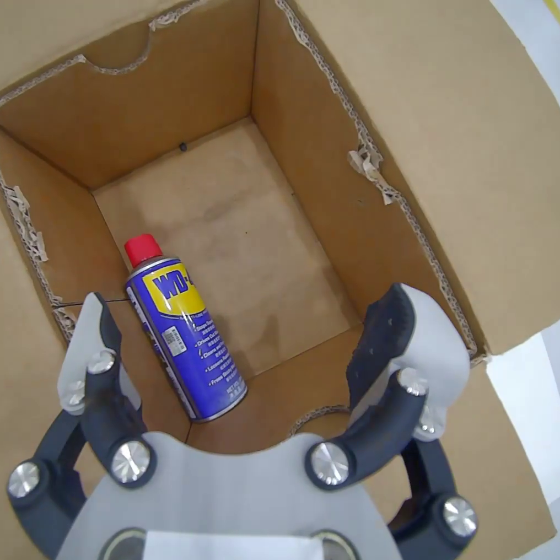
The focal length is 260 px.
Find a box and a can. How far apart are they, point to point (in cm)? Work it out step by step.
Box: at (207, 76), depth ≈ 23.6 cm
Can: at (182, 331), depth ≈ 24.8 cm
Difference in the image plane ≈ 23.9 cm
Depth difference = 24.8 − 23.6 = 1.2 cm
Distance = √(difference in the image plane² + depth difference²) = √(23.9² + 1.2²) = 23.9 cm
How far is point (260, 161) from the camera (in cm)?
32.0
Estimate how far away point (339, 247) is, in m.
0.28
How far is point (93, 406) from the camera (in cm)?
7.2
